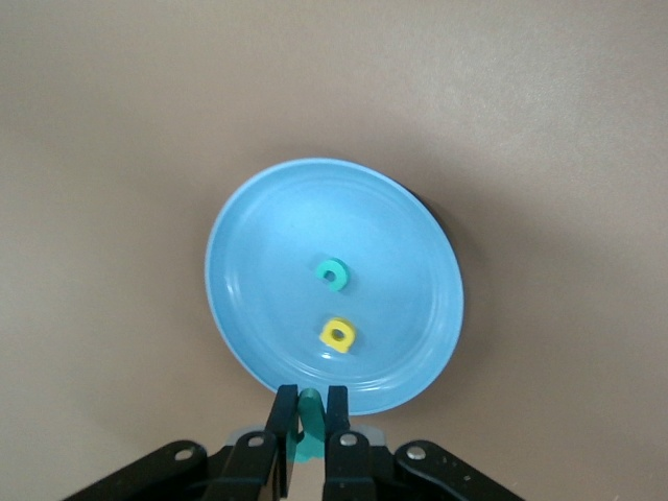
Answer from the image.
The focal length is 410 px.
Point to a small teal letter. (310, 408)
